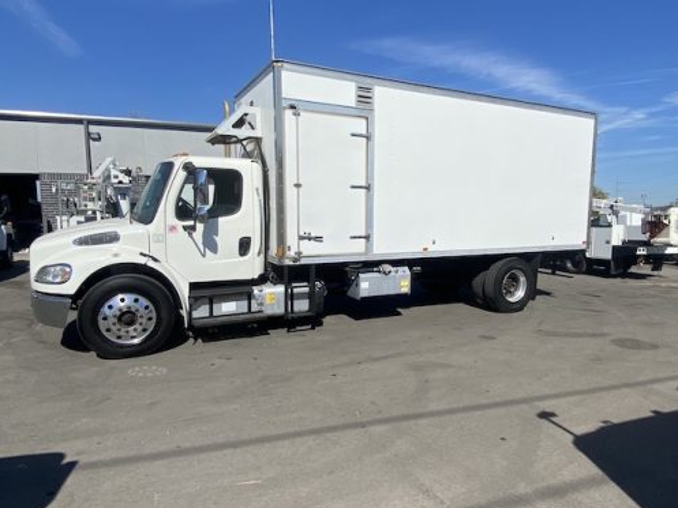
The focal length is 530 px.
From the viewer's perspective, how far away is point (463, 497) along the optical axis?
333cm

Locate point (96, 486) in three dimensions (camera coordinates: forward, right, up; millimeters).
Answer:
(3575, -1584, -1535)

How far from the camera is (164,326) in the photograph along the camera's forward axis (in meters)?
6.83

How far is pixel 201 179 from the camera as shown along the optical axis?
7.10m

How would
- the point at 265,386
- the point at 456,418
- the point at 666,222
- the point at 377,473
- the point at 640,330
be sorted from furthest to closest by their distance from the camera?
the point at 666,222 > the point at 640,330 > the point at 265,386 > the point at 456,418 > the point at 377,473

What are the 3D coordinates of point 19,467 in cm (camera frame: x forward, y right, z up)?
(388, -224, -151)

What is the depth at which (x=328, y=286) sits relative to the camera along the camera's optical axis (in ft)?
27.8

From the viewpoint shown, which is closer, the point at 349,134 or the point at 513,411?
the point at 513,411

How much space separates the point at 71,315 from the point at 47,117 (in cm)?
1963

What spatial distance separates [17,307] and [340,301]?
20.1 ft

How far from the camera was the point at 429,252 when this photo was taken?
8.42 meters

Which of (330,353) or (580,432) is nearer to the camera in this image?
(580,432)

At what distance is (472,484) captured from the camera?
349 cm

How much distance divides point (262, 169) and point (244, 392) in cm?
339

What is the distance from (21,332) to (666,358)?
900cm

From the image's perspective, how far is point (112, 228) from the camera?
703 cm

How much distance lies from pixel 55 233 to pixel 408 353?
16.1 feet

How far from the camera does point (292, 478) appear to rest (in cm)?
362

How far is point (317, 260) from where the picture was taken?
24.7ft

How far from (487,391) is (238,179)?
430 cm

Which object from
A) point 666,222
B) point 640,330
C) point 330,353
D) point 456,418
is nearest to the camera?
point 456,418

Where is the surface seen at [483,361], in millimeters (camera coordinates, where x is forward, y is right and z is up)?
(6410, 1788, -1324)
